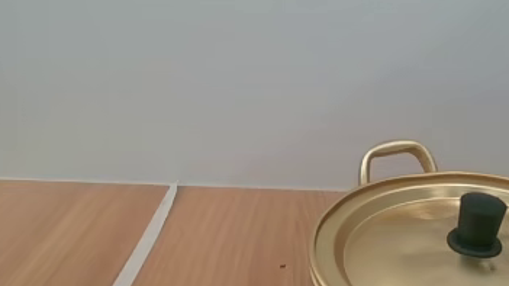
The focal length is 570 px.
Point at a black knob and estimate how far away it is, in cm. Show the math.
Location: (474, 238)
Opposite edges: (472, 255), (482, 193)
Span in pixels = √((482 - 472)² + (255 - 193)²) = 63 px
Actual span ≈ 3.1 cm
Distance from the camera = focal length × actual span / span in pixels = 570 × 3.1 / 63 = 28.0 cm
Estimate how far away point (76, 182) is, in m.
0.500
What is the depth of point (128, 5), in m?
0.422
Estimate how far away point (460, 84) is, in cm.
44.8
